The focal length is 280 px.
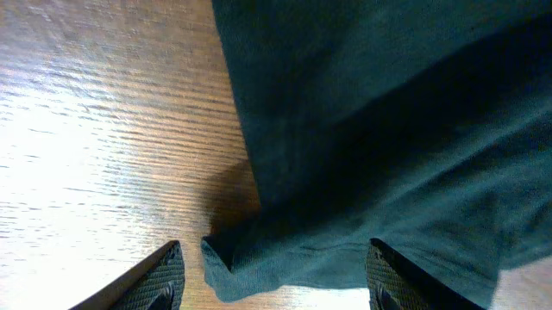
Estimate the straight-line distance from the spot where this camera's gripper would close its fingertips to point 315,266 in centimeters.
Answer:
3.1

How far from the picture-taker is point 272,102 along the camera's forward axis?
0.259 feet

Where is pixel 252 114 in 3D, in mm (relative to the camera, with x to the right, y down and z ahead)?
(-7, -12, 80)

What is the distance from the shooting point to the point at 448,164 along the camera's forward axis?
0.085 metres

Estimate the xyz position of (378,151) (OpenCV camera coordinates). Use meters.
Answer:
(0.032, -0.001, 0.088)

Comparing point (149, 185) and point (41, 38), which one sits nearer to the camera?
point (41, 38)

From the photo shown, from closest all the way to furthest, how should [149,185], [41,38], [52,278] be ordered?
[41,38], [149,185], [52,278]

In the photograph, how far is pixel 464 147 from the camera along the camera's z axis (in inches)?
3.24

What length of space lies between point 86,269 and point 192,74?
99 millimetres

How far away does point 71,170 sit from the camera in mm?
87

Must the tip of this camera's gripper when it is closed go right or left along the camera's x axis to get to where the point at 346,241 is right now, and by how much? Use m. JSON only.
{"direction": "right", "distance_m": 0.027}

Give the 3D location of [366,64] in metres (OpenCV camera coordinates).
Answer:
(0.024, -0.025, 0.076)

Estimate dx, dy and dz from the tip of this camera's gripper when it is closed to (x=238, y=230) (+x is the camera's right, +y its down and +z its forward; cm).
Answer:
(-1.3, -0.6, 0.8)

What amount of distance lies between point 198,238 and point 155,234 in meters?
0.016

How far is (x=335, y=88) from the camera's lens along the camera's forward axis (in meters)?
0.079

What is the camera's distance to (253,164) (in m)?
0.090

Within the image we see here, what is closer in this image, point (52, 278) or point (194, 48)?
point (194, 48)

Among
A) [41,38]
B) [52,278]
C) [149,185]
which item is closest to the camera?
[41,38]

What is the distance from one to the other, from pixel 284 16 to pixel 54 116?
0.224 feet

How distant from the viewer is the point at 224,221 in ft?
0.337

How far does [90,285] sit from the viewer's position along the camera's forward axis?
0.121 metres

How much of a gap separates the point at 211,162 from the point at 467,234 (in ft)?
0.342

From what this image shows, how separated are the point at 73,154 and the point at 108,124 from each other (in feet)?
0.056

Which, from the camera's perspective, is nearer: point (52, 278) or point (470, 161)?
point (470, 161)

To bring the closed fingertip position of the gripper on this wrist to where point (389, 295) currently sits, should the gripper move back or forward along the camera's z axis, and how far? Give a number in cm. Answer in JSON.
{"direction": "back", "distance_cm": 1.7}

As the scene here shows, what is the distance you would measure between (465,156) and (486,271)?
73 mm

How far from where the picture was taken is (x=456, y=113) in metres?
0.081
